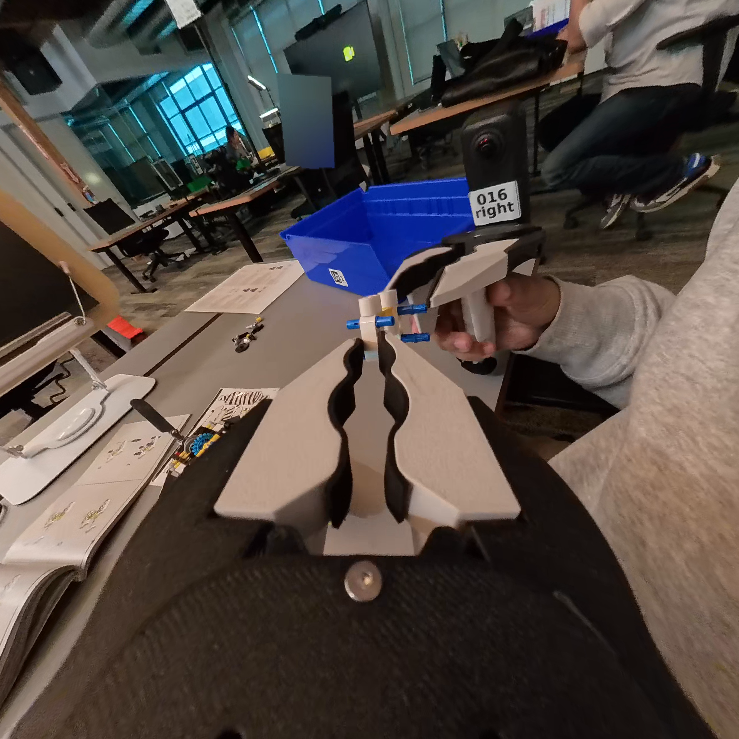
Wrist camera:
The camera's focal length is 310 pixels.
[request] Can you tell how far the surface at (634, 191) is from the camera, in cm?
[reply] 143
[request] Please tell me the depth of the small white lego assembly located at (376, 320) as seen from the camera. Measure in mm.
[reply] 152
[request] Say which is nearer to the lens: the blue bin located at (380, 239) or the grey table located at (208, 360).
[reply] grey table
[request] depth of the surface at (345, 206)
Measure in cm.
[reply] 64
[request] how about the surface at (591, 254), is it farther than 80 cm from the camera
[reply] yep
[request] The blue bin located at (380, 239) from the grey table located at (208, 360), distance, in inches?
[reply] 17
